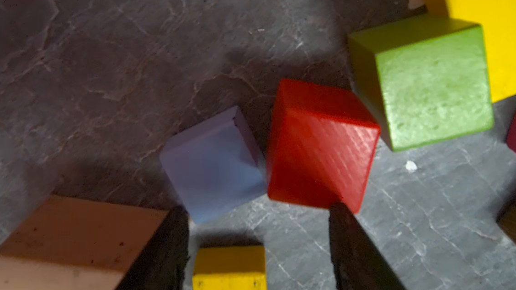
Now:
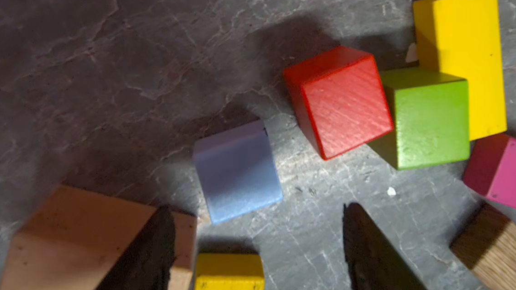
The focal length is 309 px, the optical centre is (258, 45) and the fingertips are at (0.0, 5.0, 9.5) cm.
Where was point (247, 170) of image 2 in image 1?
[223, 164]
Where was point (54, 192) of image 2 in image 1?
[41, 204]
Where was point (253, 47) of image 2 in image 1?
[213, 26]
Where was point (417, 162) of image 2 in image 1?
[417, 139]
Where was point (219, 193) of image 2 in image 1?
[195, 191]
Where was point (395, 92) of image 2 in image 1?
[376, 56]
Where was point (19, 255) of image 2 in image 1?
out of view
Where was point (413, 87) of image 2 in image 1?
[401, 46]
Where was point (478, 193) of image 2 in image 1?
out of view
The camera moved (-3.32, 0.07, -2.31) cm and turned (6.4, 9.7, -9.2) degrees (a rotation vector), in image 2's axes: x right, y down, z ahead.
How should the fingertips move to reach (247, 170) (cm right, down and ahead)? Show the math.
In image 1: (223, 164)
Lens distortion: small
Without the rotation = (223, 164) rotated by (-6.4, -9.7, 9.2) degrees = (142, 199)
Shift in x = 142 - 247 = -105 px
Pixels from centre = 142 - 258 = -116 px
Depth = (focal length × move right - pixels from centre × move ahead) / shift = (309 × (-3.32) - (-116) × (-2.31)) / (-105) = (-1025.88 - 267.96) / (-105) = -1293.84 / (-105) = 12.3 cm
Right of the camera ≈ -0.4 cm
Down from the camera ≈ 4.7 cm
Offset = (right, down, depth) - fingertips = (-0.4, 4.7, 12.3) - (0.0, 5.0, 9.5) = (-0.4, -0.3, 2.8) cm
Would closing now pinch that exact spot? no
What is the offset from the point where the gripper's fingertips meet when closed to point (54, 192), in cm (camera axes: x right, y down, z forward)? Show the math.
In image 1: (41, 204)
Lens distortion: small
Without the rotation = (41, 204) rotated by (-6.4, -9.7, 9.2) degrees = (-102, 231)
Shift in x = -102 - 54 = -156 px
Pixels from centre = -102 - 258 = -360 px
Depth = (focal length × move right - pixels from centre × move ahead) / shift = (309 × (-3.32) - (-360) × (-2.31)) / (-156) = (-1025.88 - 831.6) / (-156) = -1857.48 / (-156) = 11.9 cm
Right of the camera ≈ -7.9 cm
Down from the camera ≈ 5.3 cm
Offset = (right, down, depth) - fingertips = (-7.9, 5.3, 11.9) - (0.0, 5.0, 9.5) = (-7.9, 0.3, 2.4) cm
Would closing now pinch that exact spot? no
